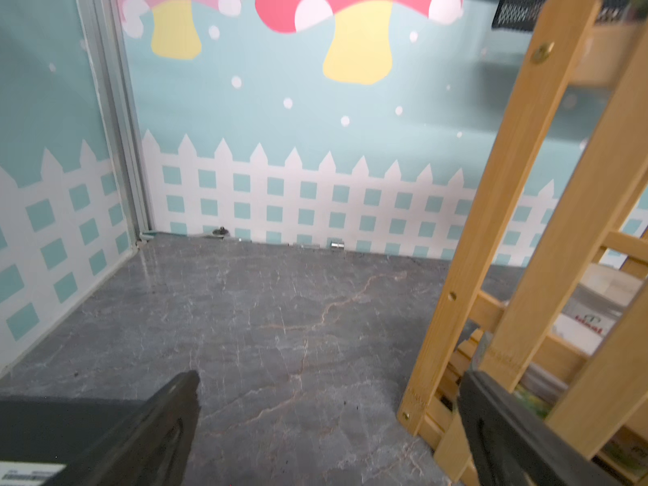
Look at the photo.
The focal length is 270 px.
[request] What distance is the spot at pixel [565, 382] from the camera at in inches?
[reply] 5.9 in
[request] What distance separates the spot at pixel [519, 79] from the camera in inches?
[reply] 5.3 in
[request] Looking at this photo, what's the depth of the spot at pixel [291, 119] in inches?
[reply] 17.4 in
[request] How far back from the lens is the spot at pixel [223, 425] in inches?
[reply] 9.2 in
